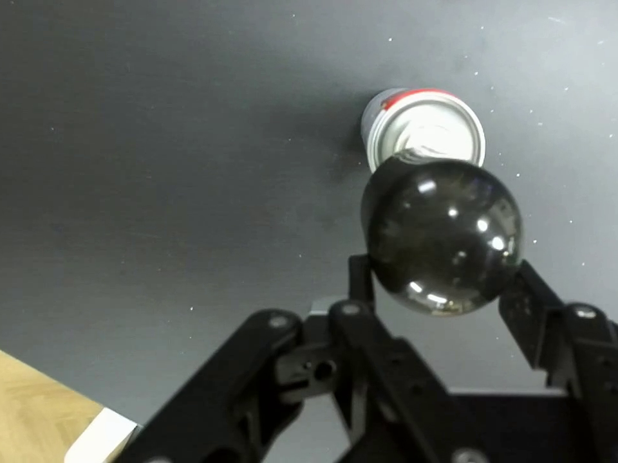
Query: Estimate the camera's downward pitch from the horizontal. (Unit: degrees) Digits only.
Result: 72
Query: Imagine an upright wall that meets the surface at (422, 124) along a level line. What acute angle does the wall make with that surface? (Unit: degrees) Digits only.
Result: 61
